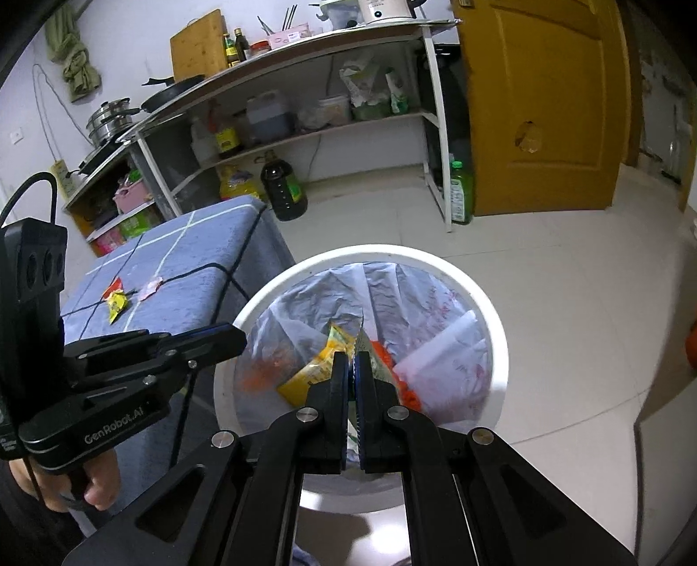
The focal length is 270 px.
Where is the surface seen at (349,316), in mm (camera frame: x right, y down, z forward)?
(1, 40, 326)

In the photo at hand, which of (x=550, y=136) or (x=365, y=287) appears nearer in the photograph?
(x=365, y=287)

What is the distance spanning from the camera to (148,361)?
0.100 meters

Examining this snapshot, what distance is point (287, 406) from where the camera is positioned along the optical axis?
0.854 ft

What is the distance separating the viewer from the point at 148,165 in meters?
0.734

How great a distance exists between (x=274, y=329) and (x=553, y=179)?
3.661ft

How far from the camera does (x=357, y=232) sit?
3.386 ft

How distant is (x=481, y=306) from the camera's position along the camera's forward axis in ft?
0.642

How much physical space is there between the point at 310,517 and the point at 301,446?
1.767 feet

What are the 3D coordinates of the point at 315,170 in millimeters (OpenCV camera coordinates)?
(-157, -539, 1219)

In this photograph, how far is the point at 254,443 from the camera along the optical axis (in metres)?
0.068

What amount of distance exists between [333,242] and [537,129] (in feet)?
2.938

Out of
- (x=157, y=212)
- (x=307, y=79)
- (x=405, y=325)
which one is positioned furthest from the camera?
(x=157, y=212)

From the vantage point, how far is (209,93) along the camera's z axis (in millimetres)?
698

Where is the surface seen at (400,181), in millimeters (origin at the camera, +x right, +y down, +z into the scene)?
(250, -488, 1227)

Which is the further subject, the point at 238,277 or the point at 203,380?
the point at 238,277

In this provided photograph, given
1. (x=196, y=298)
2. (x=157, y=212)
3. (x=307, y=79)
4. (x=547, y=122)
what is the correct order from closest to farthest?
(x=196, y=298), (x=547, y=122), (x=307, y=79), (x=157, y=212)

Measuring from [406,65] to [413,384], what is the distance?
113.1 cm

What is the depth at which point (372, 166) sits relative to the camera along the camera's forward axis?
3.960 feet

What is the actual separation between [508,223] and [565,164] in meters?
0.377

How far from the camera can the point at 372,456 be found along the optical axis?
0.063 metres

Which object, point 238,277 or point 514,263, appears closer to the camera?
point 238,277

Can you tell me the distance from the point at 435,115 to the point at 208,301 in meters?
0.890
